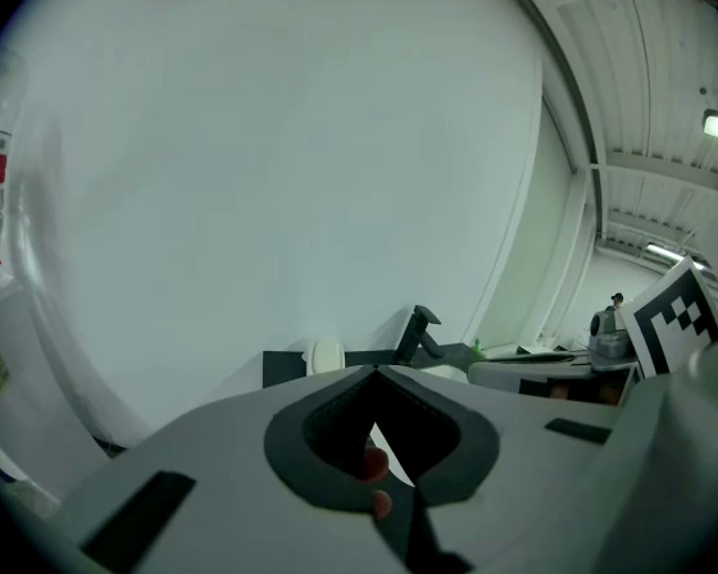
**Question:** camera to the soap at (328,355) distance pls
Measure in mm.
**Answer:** Roughly 416 mm from the viewpoint.

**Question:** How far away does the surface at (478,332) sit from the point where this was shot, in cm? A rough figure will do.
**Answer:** Estimated at 114 cm.

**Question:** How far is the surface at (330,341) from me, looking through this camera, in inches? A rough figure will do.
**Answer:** It's about 17 in away.

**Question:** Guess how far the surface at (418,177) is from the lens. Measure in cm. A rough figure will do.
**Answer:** Somewhere near 41 cm.

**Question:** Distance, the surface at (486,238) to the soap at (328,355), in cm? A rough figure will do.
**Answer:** Best guess: 64 cm.

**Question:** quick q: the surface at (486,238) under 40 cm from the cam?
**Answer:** no

